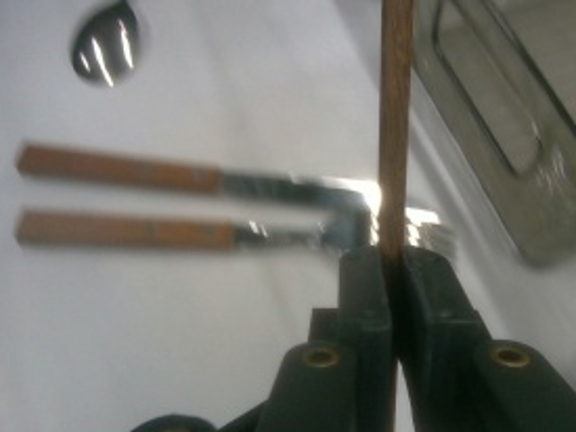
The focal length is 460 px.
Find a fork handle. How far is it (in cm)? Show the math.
Pixel: (45, 227)
Edge pixels: (17, 225), (233, 239)
Size in pixels = sqrt((233 - 17)^2 + (239 - 225)^2) = 216 px
Actual size: about 9.8 cm
Depth = focal length * actual size / size in pixels = 460 * 9.8 / 216 = 20.9 cm
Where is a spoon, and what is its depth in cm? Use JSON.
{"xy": [107, 38], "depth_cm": 25.1}
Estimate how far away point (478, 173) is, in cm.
22.1
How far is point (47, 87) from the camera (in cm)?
24.3
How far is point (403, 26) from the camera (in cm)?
7.5
